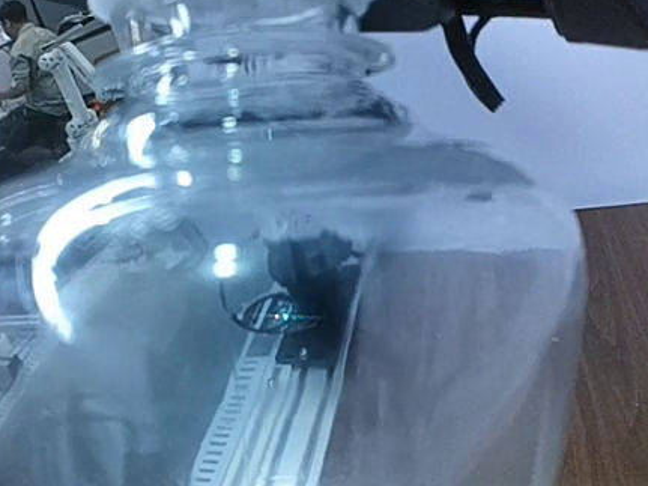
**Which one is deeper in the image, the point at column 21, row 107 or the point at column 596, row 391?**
Between the point at column 21, row 107 and the point at column 596, row 391, the one that lies farther from the camera is the point at column 21, row 107.

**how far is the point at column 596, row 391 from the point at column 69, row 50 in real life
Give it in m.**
Measured point to point, the point at column 69, row 50 and the point at column 596, row 391 are 1.28 metres apart.

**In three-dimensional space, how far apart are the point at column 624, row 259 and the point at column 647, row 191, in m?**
The Euclidean distance from the point at column 624, row 259 to the point at column 647, row 191 measures 0.19 metres.

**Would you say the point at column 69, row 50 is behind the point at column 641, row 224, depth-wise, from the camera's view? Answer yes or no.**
Yes.

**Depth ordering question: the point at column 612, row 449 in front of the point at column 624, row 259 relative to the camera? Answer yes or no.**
Yes.

